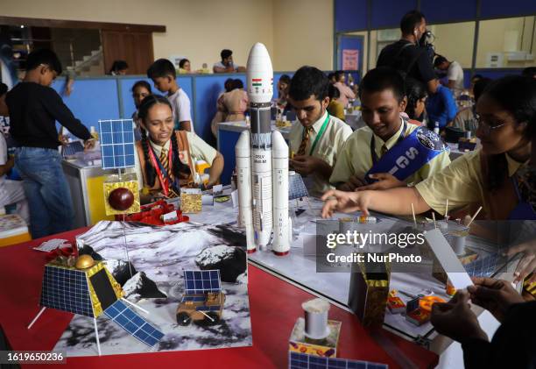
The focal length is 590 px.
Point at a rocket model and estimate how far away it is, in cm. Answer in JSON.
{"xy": [263, 164], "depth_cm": 129.7}
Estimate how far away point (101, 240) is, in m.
1.27
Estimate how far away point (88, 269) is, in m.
1.07
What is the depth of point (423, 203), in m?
1.56
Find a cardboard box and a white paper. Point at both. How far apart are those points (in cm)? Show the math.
Cardboard box: pixel (370, 292), depth ≈ 108.2 cm
White paper: pixel (447, 259), depth ≈ 113.9 cm
Offset in the image plane ≈ 17.0 cm
Depth offset = 113.9 - 108.2 = 5.7 cm
Distance = sqrt(offset in the image plane^2 + depth offset^2) = sqrt(17.0^2 + 5.7^2) = 17.9 cm
